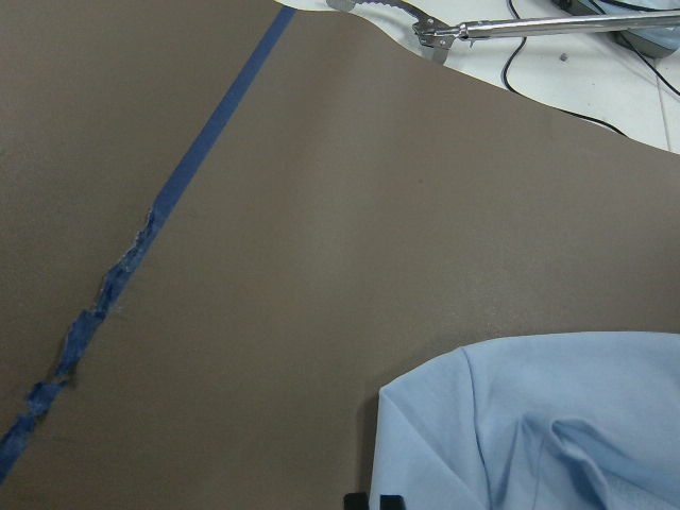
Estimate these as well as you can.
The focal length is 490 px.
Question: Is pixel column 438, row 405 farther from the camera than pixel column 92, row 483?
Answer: Yes.

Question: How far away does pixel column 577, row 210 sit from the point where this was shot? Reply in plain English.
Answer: Measured from the camera, pixel column 577, row 210 is 310 millimeters away.

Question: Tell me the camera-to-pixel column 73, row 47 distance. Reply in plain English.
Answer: Along the camera's viewing axis, pixel column 73, row 47 is 284 millimeters out.

